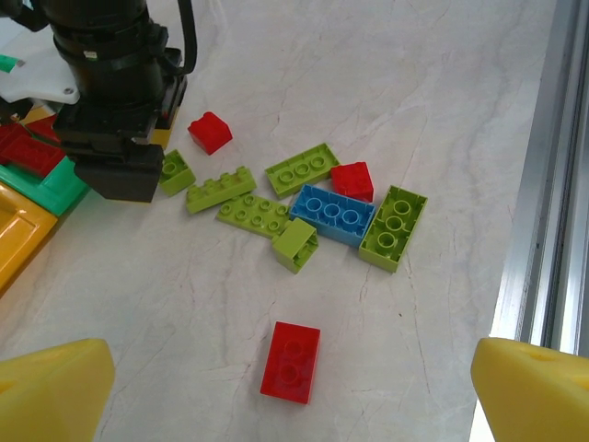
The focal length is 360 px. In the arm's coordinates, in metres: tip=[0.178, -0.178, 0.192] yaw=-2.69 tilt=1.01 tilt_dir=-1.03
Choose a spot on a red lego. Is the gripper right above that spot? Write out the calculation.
Red lego: at (291, 362)
Going straight down, the gripper lands at: (330, 409)
Error right in the image ≈ -0.022 m
Error up in the image ≈ 0.027 m
Image right, in the arm's axes = (cos(yaw), sin(yaw)) = (cos(-2.69), sin(-2.69)) = (-0.900, -0.436)
Image up, in the arm's axes = (-sin(yaw), cos(yaw)) = (0.436, -0.900)
Move = error right * image right + error up * image up = -0.022 * (-0.900, -0.436) + 0.027 * (0.436, -0.900) = (0.032, -0.015) m
New position = tip + move = (0.178, -0.178) + (0.032, -0.015) = (0.210, -0.193) m
Distance to move = sqrt(0.032^2 + (-0.015)^2) = 0.035 m
Lined up (within 0.02 m)? 0.035 >= 0.02, so no
